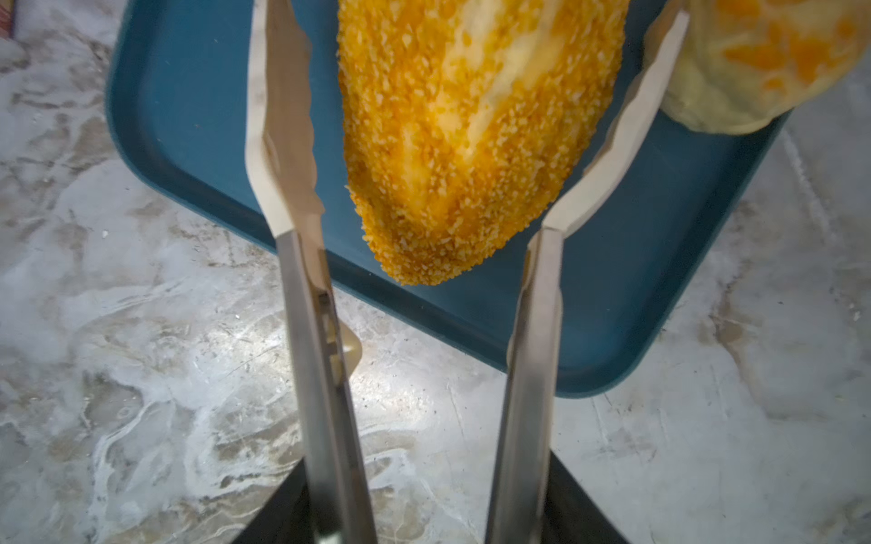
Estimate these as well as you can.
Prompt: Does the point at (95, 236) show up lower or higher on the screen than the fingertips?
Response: higher

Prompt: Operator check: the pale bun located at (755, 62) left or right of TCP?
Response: right

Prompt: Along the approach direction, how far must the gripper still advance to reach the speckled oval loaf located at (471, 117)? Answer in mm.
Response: 31 millimeters

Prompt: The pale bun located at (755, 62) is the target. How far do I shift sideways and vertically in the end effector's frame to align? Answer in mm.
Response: right 104 millimeters, then up 99 millimeters

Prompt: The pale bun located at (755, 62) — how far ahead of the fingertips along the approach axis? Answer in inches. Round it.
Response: 2 inches

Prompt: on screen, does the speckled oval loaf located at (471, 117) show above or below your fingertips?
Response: above

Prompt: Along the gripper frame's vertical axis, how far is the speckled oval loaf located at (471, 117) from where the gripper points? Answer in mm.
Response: up 85 millimeters

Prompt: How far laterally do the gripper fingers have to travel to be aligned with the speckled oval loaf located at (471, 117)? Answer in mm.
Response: right 13 millimeters

